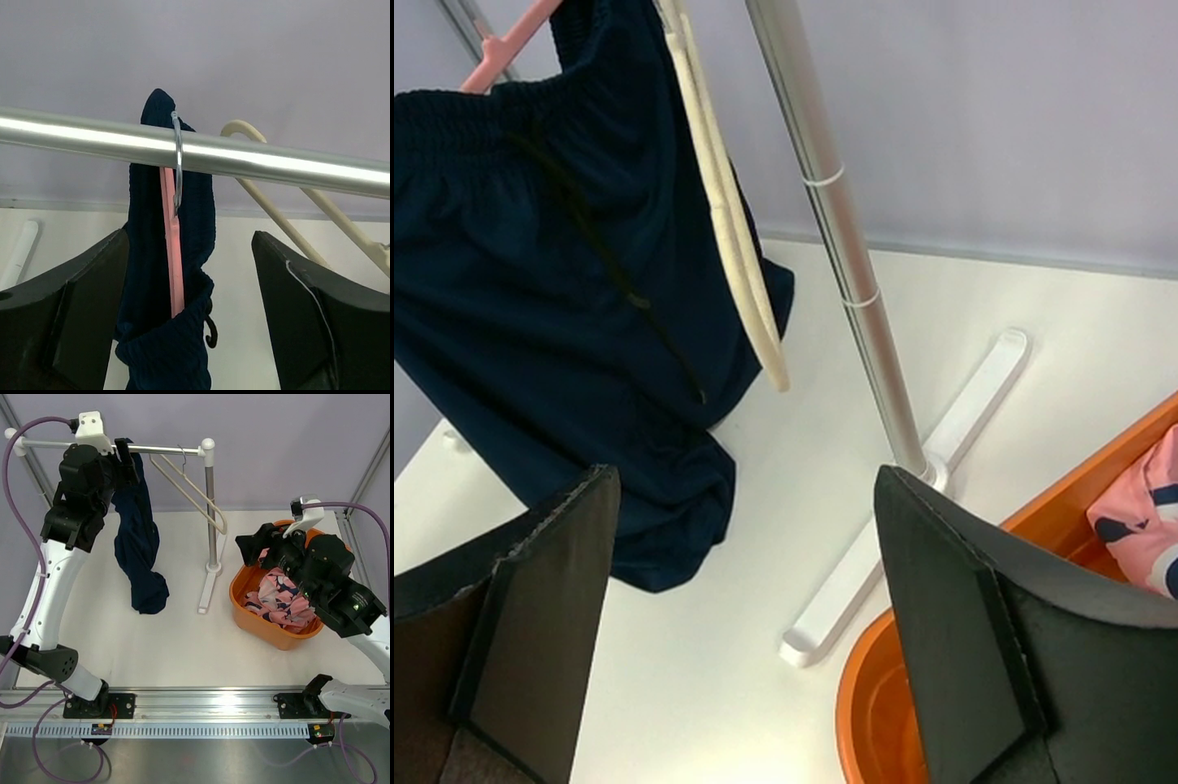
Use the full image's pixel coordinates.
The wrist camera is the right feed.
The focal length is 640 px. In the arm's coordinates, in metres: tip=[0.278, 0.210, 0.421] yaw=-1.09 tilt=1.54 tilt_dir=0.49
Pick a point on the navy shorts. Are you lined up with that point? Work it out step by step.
Navy shorts: at (534, 327)
Where the gripper would land if lowered straight down: (923, 762)
Offset right in the image: about -0.189 m
Offset up in the image: about 0.227 m
Image right, in the arm's axes = (cos(yaw), sin(yaw)) = (cos(-1.09), sin(-1.09)) = (0.462, -0.887)
Image up, in the arm's axes = (-sin(yaw), cos(yaw)) = (0.887, 0.462)
Move = offset right * image right + offset up * image up = -0.189 * (0.462, -0.887) + 0.227 * (0.887, 0.462) = (0.114, 0.273) m
New position = tip + move = (0.278, 0.210) + (0.114, 0.273) = (0.392, 0.483) m
Distance to move = sqrt(0.114^2 + 0.273^2) = 0.296 m
Lined up (within 0.02 m)? 0.296 >= 0.02, so no
